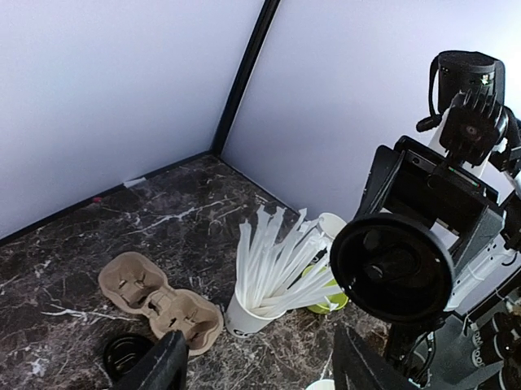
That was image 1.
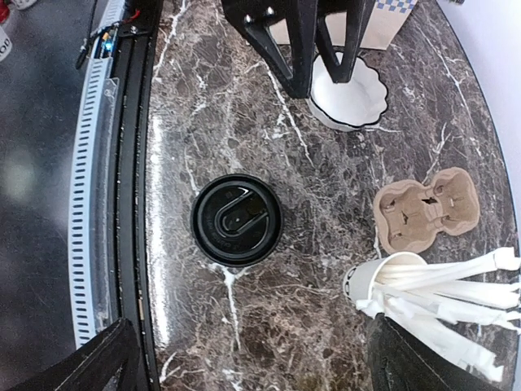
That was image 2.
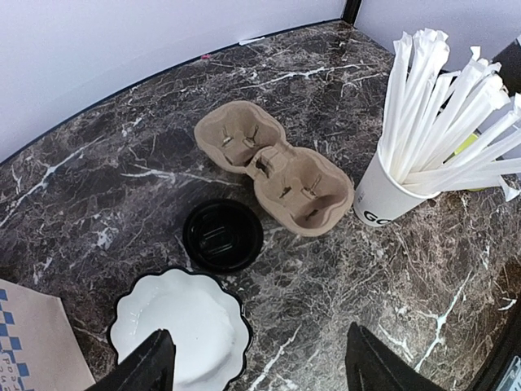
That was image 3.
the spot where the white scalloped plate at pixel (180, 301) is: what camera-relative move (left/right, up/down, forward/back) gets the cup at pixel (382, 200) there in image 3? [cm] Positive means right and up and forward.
[-22.0, -10.8, -0.9]

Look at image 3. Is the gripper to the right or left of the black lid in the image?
right

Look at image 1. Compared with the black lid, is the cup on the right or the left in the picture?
right

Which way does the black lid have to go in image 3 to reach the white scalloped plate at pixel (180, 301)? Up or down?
down

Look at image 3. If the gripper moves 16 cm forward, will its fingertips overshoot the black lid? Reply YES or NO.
NO

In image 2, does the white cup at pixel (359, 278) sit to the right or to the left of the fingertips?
right

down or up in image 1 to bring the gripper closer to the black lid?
down

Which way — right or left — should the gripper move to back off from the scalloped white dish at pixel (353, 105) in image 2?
left

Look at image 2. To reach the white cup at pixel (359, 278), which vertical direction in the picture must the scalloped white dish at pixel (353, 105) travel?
down

